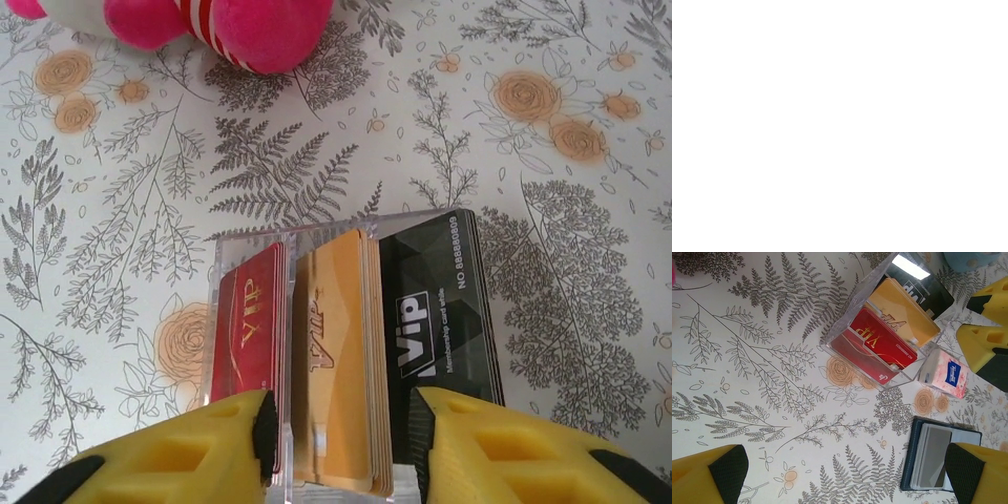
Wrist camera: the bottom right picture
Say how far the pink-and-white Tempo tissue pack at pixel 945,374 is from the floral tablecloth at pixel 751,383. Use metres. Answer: It comes to 0.250 m.
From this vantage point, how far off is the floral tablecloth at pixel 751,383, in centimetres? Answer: Roughly 19.9 cm from the viewpoint.
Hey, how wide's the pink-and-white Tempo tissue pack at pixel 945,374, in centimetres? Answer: Around 5.2 cm across.
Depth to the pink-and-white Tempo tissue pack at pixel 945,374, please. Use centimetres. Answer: 28.6 cm.
